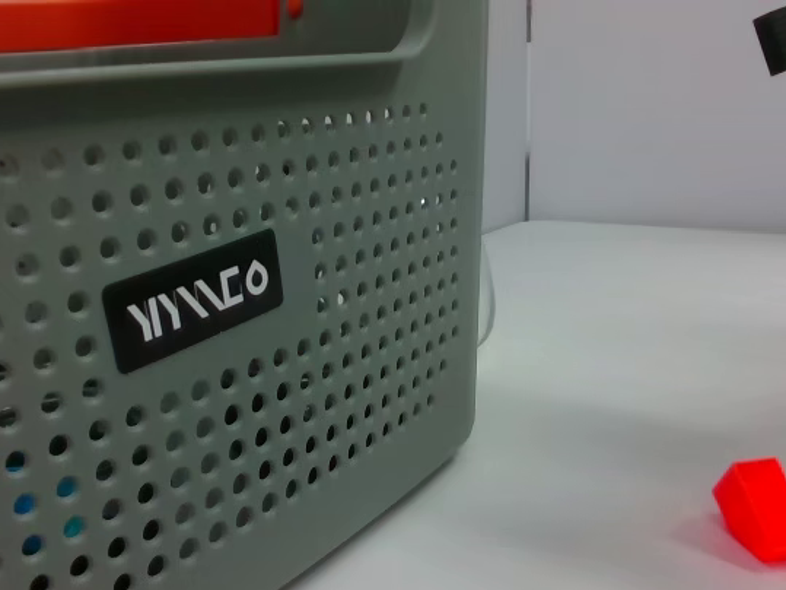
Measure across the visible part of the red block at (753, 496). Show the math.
Physical size ~ 3.1 cm
Endpoints: (753, 459), (753, 555)
Size in the image = 555 - 459 = 96 px
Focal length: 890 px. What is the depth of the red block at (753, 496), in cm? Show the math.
Distance from the camera = focal length * physical size / size in the image = 890 * 3.1 / 96 = 28.7 cm
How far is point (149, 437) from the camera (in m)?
0.219
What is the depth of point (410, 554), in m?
0.301
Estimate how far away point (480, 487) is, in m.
0.345
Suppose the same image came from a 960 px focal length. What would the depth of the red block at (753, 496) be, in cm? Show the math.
Distance from the camera = focal length * physical size / size in the image = 960 * 3.1 / 96 = 31.0 cm
